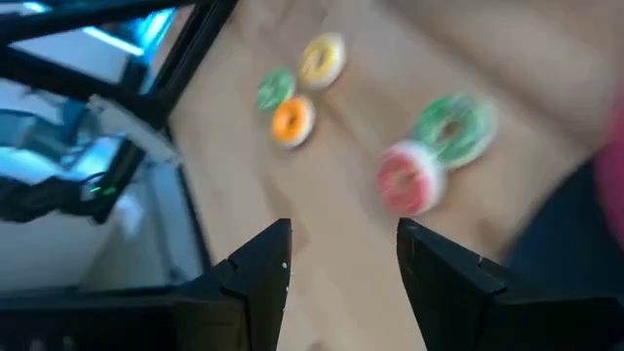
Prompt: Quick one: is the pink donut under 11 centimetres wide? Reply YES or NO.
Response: YES.

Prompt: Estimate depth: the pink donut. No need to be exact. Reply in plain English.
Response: Around 21 centimetres.

